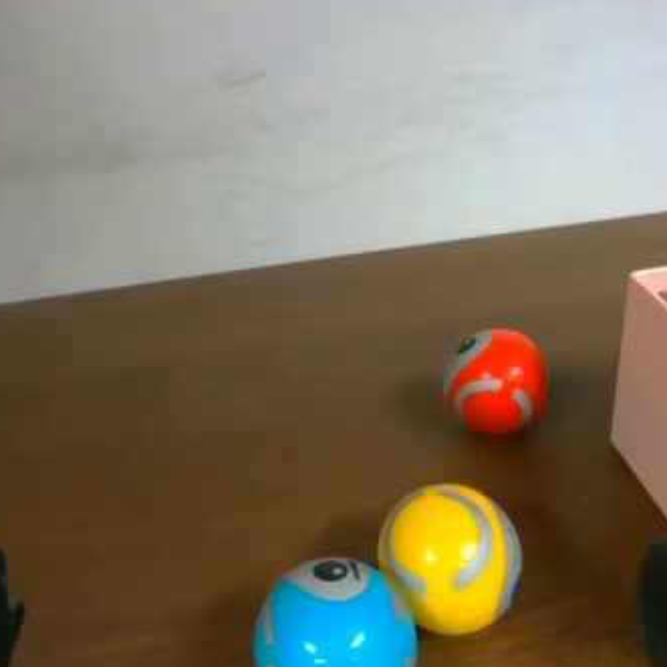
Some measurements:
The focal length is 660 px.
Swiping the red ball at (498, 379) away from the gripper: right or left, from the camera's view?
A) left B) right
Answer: B)
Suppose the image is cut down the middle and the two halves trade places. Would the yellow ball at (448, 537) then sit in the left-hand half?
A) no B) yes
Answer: B)
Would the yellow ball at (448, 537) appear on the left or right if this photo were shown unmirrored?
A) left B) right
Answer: B)
